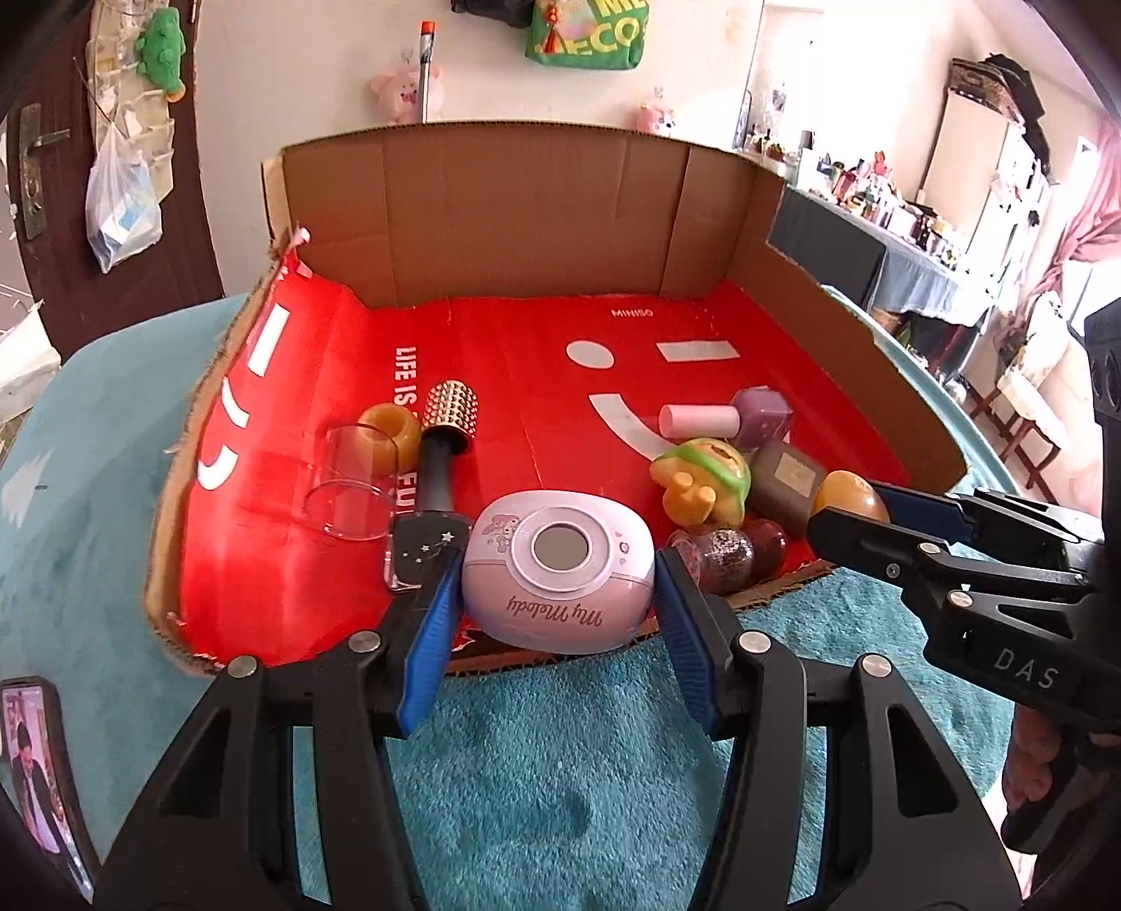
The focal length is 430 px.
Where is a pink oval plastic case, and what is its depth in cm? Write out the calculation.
Pixel: (558, 567)
Edges: (464, 558), (652, 585)
Size in the image = sqrt((652 - 464)**2 + (585 - 558)**2) = 190 px
Physical size ~ 4.8 cm
Depth = focal length * physical size / size in the image = 430 * 4.8 / 190 = 10.9 cm
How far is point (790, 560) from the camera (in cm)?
18.5
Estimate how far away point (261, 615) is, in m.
0.123
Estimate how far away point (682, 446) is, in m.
0.189
